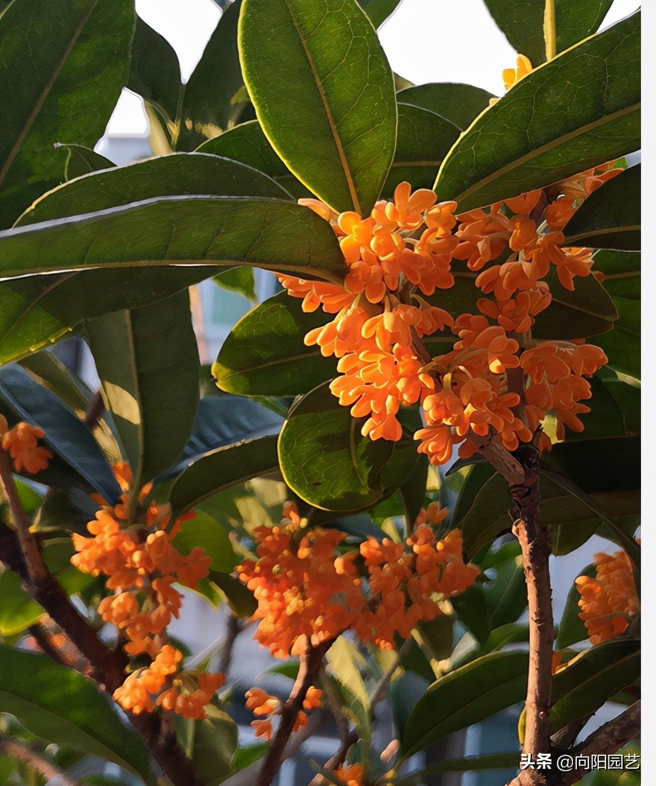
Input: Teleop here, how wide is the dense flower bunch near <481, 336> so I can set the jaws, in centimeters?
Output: 7.4 cm wide.
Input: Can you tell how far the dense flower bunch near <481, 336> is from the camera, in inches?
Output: It's 12.4 in away.
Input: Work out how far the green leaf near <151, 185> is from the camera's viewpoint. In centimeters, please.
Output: The green leaf near <151, 185> sits about 31.1 cm away.
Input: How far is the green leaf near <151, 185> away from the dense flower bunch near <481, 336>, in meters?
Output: It's about 0.092 m.
